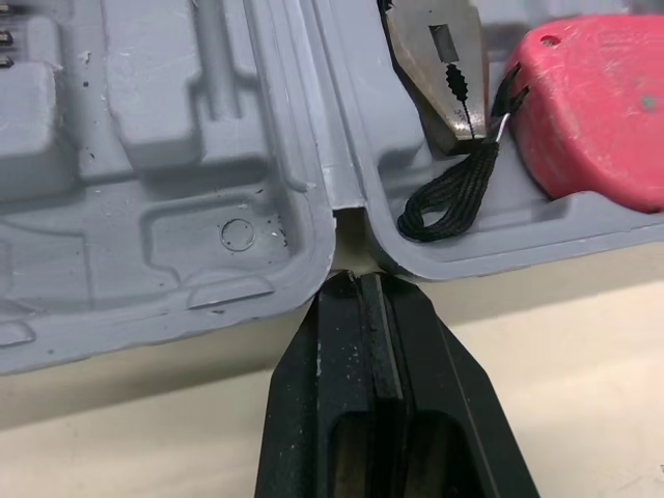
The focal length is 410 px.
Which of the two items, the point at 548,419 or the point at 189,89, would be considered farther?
the point at 548,419

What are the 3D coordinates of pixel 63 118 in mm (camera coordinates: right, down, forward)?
(-63, -31, 94)

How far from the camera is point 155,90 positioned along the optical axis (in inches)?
3.59

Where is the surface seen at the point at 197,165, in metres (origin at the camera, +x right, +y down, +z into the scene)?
(-0.032, -0.020, 0.097)

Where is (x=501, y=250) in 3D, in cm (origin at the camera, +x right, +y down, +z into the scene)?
(3.7, 0.0, 8.8)

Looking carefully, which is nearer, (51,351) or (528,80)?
(51,351)

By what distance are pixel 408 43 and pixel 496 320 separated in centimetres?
8.2

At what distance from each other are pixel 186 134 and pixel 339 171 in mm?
36

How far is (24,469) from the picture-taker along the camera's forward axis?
0.316 ft

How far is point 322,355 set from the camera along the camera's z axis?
63mm

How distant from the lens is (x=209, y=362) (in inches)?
4.13

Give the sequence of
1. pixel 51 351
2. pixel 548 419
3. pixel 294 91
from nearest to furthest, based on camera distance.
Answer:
pixel 51 351 < pixel 294 91 < pixel 548 419

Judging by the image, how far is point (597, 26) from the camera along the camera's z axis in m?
0.111

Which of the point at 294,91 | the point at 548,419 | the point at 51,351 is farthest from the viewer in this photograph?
the point at 548,419

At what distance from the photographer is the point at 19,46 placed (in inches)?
3.94

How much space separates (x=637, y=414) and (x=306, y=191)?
0.121 metres

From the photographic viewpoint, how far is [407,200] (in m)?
0.103

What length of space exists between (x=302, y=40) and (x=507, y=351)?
101mm

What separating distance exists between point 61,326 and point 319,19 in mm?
86

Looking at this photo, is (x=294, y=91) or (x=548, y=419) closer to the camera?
(x=294, y=91)

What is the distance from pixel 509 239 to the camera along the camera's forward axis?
8.9cm

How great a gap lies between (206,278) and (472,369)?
0.203 ft

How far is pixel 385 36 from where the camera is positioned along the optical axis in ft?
0.359
